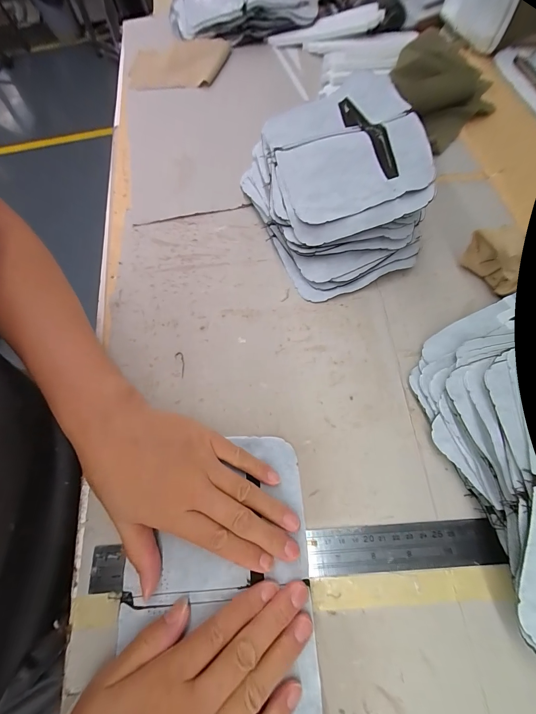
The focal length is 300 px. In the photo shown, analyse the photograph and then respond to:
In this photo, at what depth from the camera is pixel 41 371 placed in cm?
20.7

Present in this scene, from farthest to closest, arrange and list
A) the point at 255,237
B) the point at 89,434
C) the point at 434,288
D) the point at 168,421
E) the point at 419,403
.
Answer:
the point at 255,237 → the point at 434,288 → the point at 419,403 → the point at 168,421 → the point at 89,434

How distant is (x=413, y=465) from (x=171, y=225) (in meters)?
0.352

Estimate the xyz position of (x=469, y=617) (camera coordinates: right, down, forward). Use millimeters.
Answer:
(136, 176, 201)

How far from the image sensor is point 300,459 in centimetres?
24.4

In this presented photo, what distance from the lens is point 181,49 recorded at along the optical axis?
1.619ft

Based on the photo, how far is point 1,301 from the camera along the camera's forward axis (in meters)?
0.212

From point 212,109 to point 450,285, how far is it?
0.499m

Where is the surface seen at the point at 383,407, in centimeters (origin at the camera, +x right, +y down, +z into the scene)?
(10.1, 4.4, 25.9)

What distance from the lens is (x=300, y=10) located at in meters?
0.494

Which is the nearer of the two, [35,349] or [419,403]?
[35,349]

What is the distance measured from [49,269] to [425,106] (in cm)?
48.9

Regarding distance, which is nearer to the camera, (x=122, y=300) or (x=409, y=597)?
(x=409, y=597)

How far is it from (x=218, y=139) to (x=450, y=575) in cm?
75.6

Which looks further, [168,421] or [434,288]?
[434,288]

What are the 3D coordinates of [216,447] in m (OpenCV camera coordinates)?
(-0.039, 0.070, 0.229)

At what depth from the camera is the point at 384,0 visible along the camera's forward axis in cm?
50.6

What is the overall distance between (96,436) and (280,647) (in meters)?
0.180

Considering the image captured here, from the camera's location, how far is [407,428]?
0.249 metres

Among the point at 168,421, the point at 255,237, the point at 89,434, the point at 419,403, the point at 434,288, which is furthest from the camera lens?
the point at 255,237

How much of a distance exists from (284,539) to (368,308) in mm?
217

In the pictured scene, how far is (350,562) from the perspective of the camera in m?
0.215

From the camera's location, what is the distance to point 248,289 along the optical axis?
0.310 m
